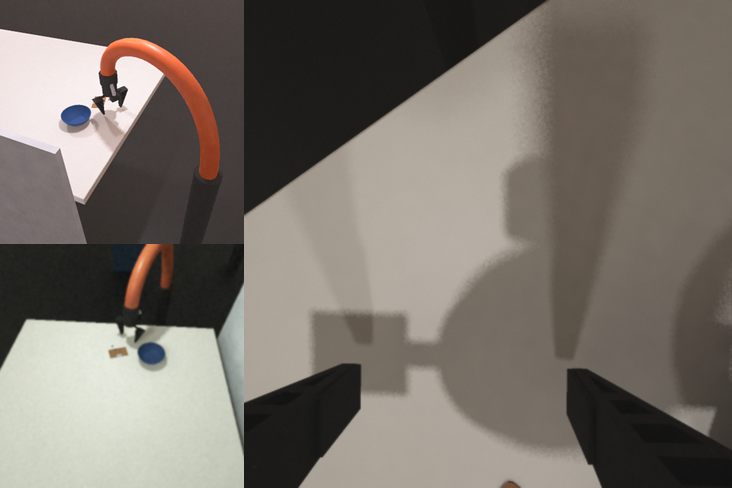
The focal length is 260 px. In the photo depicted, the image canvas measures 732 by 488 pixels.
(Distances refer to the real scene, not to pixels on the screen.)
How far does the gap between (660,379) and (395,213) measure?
0.13m

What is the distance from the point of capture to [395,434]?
11.0 centimetres

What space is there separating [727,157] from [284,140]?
127.5 cm

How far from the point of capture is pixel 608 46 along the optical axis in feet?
0.32

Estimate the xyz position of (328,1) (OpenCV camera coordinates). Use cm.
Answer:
(-58.1, -88.7, 93.7)

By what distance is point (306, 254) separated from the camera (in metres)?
0.11

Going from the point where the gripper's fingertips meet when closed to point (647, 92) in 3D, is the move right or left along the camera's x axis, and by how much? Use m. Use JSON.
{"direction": "right", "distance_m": 0.070}

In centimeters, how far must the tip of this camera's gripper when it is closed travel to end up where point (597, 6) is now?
15.2

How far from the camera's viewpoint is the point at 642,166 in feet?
0.33

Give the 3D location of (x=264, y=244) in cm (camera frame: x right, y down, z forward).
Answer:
(-9.5, 0.0, 10.9)

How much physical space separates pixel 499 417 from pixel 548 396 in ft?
0.07

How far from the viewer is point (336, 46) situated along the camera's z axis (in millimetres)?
943

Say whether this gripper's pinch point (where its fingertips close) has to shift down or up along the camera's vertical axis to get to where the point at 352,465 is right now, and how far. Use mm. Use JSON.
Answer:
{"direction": "down", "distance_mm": 43}

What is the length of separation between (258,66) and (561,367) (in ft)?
4.69

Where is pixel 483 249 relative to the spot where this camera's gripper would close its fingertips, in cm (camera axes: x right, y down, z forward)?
(0.7, -5.1, 1.0)

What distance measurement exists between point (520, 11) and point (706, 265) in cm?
115.4

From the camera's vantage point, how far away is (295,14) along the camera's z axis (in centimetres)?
94.5

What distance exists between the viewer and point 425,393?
10.8 cm

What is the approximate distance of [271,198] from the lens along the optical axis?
10.8 cm

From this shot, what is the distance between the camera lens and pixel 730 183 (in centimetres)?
9.8

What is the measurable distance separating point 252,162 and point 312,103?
1.070 feet

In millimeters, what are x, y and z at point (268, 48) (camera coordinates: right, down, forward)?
(-817, -730, 956)
